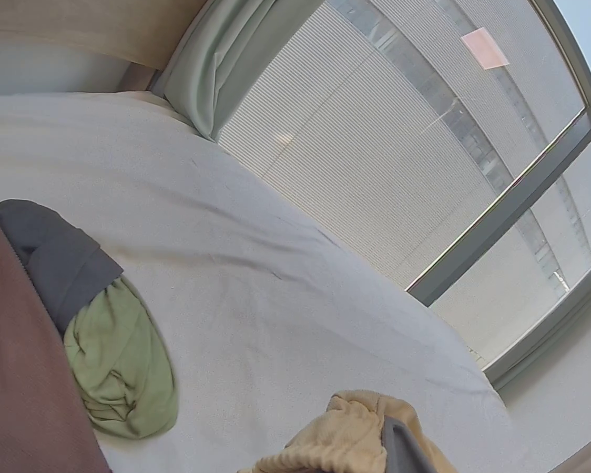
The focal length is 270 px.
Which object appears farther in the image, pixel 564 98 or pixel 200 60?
pixel 564 98

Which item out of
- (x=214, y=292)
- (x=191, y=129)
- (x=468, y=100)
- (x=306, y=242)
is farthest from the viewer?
(x=468, y=100)

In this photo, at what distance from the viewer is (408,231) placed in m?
1.33

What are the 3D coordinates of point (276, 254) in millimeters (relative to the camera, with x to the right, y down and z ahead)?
(-44, 41, 637)

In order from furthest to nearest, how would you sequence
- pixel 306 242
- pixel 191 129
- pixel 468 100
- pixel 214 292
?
pixel 468 100, pixel 191 129, pixel 306 242, pixel 214 292

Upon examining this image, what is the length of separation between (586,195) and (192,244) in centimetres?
212.7

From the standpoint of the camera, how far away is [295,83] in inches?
42.67

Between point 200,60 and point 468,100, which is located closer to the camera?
point 200,60

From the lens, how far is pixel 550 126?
1076 mm

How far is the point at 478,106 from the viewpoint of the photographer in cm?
108.7

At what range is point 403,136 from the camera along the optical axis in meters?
1.16

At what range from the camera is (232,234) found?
57.4 centimetres

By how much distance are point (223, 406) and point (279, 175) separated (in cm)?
106.4

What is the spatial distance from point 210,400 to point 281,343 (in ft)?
0.52

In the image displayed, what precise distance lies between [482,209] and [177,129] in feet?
4.81

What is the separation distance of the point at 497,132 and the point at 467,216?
0.48m

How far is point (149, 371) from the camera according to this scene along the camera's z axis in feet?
0.72

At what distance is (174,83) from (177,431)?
104.1 cm

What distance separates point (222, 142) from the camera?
116.1cm

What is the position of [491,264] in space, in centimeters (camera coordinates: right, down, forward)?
(111.3, 13.3, 129.6)

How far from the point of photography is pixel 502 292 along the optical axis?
1369 millimetres

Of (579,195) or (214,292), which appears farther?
(579,195)

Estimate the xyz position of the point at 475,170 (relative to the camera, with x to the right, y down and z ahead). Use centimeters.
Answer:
(90.1, -37.5, 120.7)
